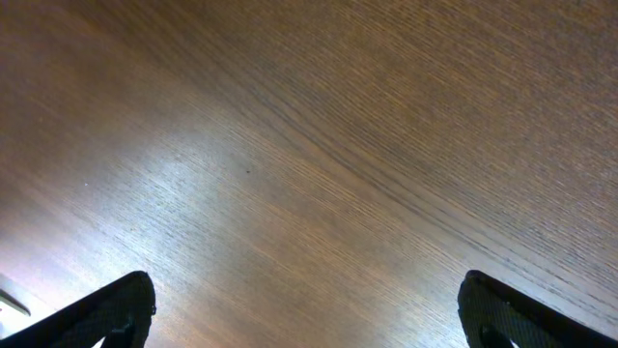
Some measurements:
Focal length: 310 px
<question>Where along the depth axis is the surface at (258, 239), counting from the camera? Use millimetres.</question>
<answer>Approximately 272 millimetres.</answer>
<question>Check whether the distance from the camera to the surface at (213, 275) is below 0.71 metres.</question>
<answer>Yes.</answer>
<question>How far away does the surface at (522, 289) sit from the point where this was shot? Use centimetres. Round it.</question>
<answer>Its depth is about 22 centimetres.</answer>
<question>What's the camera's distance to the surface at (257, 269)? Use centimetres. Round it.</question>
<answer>About 28 centimetres.</answer>
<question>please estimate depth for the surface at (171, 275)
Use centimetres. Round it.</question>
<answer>Roughly 32 centimetres.</answer>
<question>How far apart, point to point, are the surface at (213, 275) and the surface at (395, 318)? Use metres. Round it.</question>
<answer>Roughly 0.17 metres.</answer>
